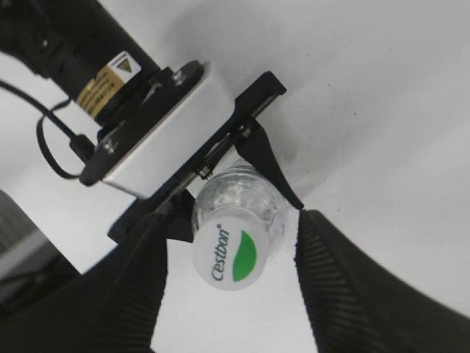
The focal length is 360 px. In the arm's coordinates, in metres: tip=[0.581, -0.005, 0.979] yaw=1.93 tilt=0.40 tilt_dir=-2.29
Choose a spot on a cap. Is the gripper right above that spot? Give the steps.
Cap: pixel (229, 255)
Going straight down, the gripper lands at: (251, 210)
Error right in the image ≈ -0.008 m
Error up in the image ≈ -0.019 m
Image right, in the arm's axes = (cos(yaw), sin(yaw)) = (cos(1.93), sin(1.93)) = (-0.352, 0.936)
Image up, in the arm's axes = (-sin(yaw), cos(yaw)) = (-0.936, -0.352)
Move = error right × image right + error up × image up = -0.008 × (-0.352, 0.936) + (-0.019) × (-0.936, -0.352) = (0.021, -0.001) m
New position = tip + move = (0.581, -0.005) + (0.021, -0.001) = (0.602, -0.006) m
Distance to move = √(0.021² + (-0.001)²) = 0.021 m
Lined up (within 0.02 m)? 0.021 ≥ 0.02, so no
